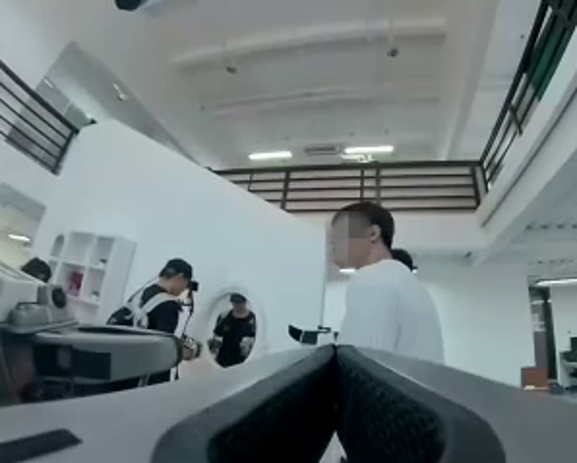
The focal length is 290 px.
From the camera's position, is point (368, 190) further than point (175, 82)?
No

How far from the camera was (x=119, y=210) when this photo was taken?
2.74m

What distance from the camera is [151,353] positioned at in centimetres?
18.3

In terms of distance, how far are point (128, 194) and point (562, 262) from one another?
242.78 inches

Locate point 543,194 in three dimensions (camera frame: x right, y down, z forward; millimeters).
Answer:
(1828, -245, 1612)

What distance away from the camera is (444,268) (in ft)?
12.09

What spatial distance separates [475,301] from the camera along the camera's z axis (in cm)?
338.7

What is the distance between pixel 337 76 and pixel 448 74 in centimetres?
194.0

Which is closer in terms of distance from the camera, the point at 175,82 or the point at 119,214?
the point at 119,214

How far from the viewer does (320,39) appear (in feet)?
13.39

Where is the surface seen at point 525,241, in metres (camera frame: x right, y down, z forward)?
(2.661, 0.153, 2.643)

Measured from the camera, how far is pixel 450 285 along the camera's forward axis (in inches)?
140.86

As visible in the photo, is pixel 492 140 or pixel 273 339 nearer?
pixel 273 339

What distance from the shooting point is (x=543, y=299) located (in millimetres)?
4234

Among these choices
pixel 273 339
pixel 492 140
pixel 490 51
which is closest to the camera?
pixel 273 339

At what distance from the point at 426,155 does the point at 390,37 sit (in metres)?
3.15

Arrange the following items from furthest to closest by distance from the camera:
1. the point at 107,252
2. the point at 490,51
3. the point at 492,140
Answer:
1. the point at 490,51
2. the point at 492,140
3. the point at 107,252

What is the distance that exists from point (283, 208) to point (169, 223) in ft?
5.46

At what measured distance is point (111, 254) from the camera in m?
2.29

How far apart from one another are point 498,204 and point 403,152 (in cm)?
419.8

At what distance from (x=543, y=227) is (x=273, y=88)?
5.04m

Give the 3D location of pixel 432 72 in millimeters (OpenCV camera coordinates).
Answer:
(2446, -2787, 4238)

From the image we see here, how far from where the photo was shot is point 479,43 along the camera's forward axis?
2.62m
